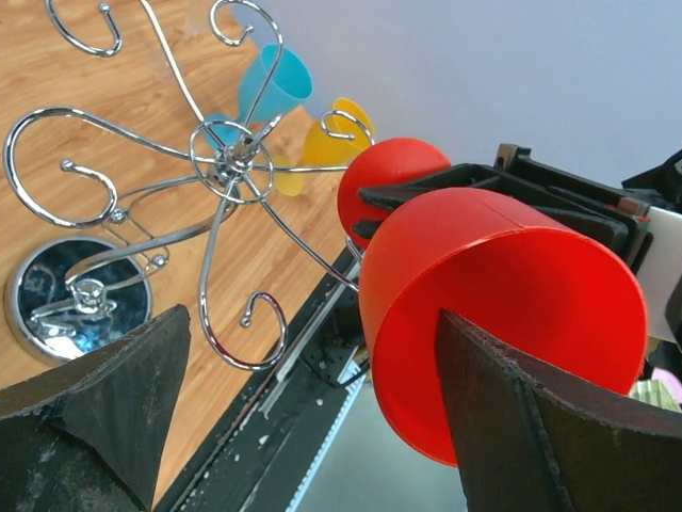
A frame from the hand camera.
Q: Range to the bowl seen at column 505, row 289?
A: About 0.179 metres.
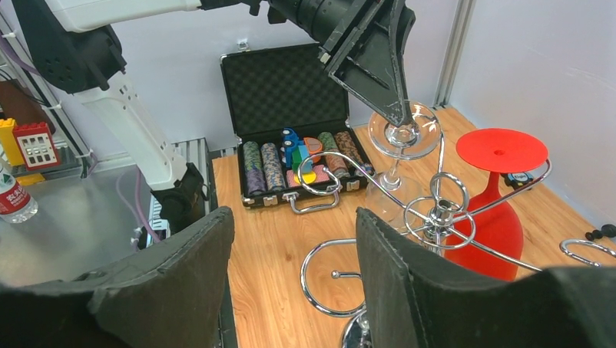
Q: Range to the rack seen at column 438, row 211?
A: About 0.265 metres.
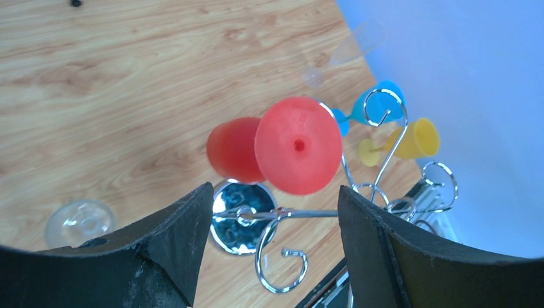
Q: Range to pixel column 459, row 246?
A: About 0.074 metres.
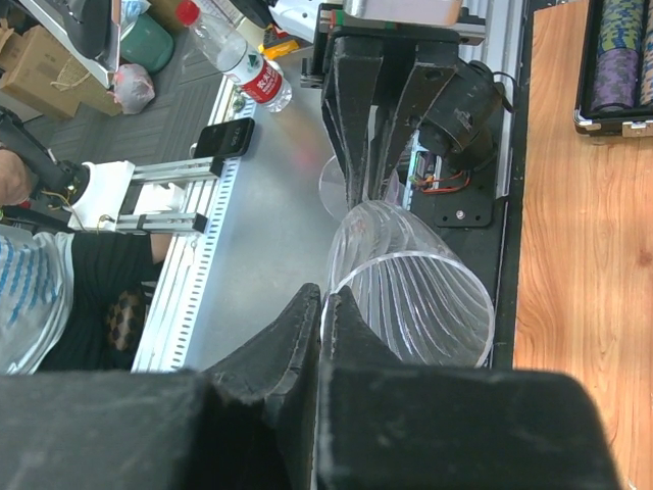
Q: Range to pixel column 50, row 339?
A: About 0.988 metres.
